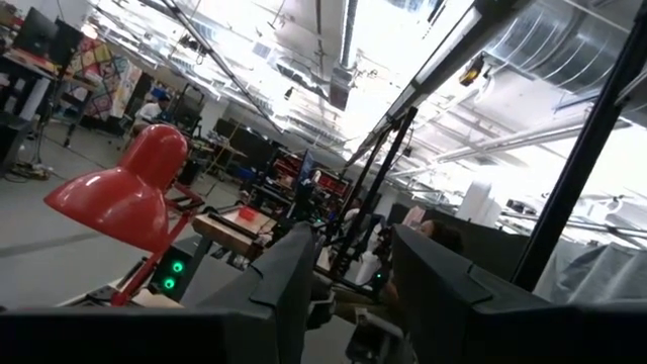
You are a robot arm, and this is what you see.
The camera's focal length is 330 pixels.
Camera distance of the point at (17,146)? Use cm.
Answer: Maybe 280.1 cm.
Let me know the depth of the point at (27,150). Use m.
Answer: I'd say 3.583 m.
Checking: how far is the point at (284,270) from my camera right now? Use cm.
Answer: It's roughly 7.1 cm from the lens.
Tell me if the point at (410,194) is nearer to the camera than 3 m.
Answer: no
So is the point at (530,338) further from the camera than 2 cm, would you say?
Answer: yes
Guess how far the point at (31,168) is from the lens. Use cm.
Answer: 337.5 cm, roughly.
